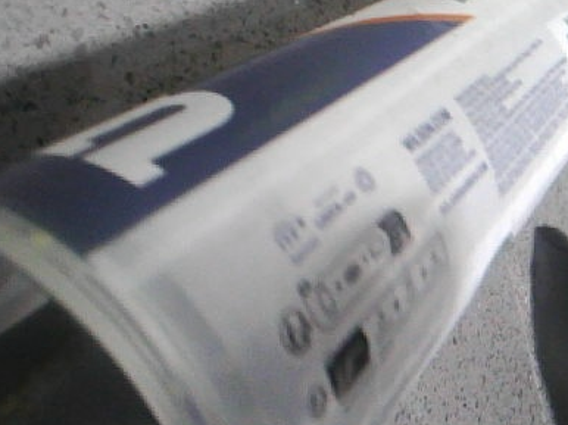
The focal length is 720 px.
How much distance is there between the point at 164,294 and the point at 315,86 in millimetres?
59

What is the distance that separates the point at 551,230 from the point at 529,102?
0.072 meters

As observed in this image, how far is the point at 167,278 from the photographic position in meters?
0.095

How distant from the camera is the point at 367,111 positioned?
0.136 meters

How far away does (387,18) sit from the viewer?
16.9 cm

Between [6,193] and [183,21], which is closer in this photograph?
[6,193]

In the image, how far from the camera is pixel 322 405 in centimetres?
10.8

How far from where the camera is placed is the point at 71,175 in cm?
10.4

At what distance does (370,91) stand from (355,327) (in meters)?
0.049

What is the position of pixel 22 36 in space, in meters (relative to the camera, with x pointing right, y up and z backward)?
(-0.052, 0.036, -0.148)

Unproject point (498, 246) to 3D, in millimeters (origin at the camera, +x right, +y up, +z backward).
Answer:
(47, -8, -159)

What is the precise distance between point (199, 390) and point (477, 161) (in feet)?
0.274

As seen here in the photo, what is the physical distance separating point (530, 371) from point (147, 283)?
0.922 ft

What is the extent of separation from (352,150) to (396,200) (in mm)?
12

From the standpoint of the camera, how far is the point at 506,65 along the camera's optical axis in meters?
0.171

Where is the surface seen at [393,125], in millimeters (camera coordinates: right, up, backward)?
(21, 17, -137)

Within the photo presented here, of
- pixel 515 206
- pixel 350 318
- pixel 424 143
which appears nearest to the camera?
pixel 350 318

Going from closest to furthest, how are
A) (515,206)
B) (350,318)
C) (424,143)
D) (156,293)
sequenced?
1. (156,293)
2. (350,318)
3. (424,143)
4. (515,206)

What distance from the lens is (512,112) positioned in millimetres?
166

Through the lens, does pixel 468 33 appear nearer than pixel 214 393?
No

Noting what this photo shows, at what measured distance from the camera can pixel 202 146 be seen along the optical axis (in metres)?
0.114

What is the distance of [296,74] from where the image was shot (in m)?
0.140

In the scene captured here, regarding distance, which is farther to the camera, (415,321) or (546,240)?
(415,321)
